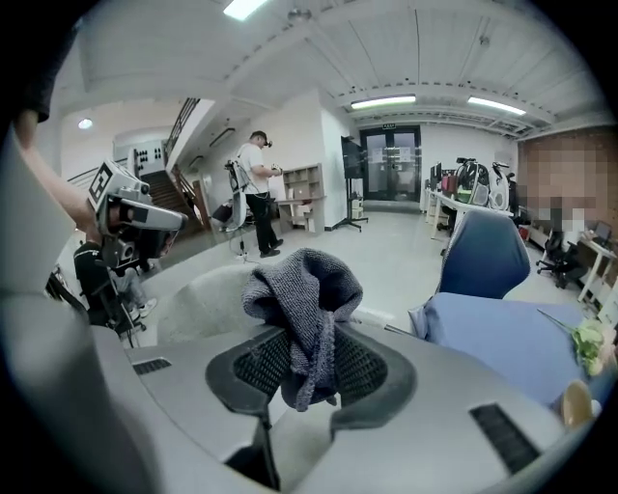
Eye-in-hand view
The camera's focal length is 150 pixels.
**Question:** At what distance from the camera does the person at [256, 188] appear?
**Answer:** About 1.76 m.

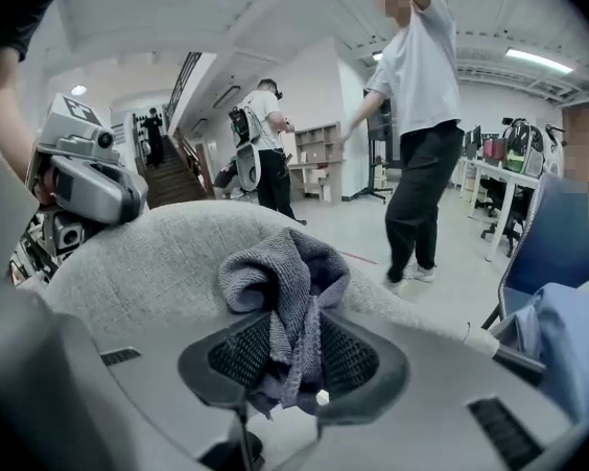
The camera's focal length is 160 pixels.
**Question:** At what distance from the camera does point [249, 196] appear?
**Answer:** About 2.80 m.

